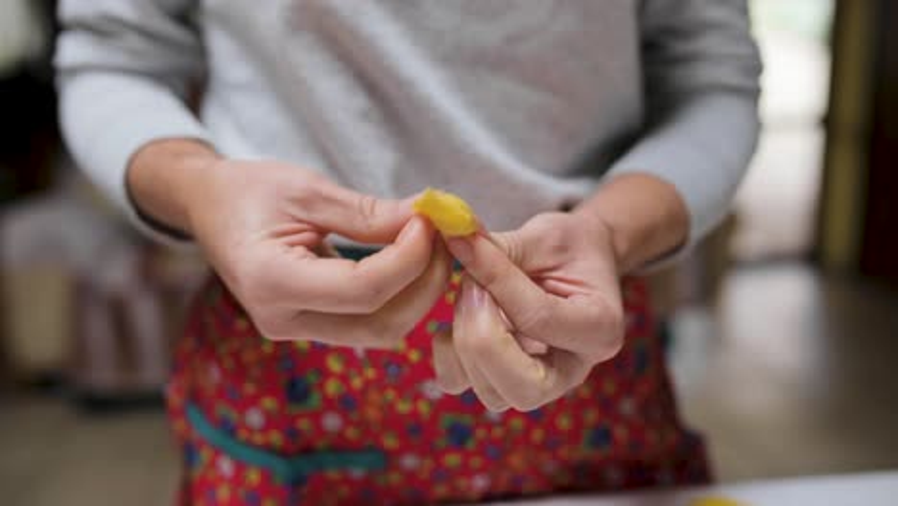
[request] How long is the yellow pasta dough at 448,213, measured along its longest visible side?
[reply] ~34 millimeters
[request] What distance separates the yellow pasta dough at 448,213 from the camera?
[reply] ~707 millimeters
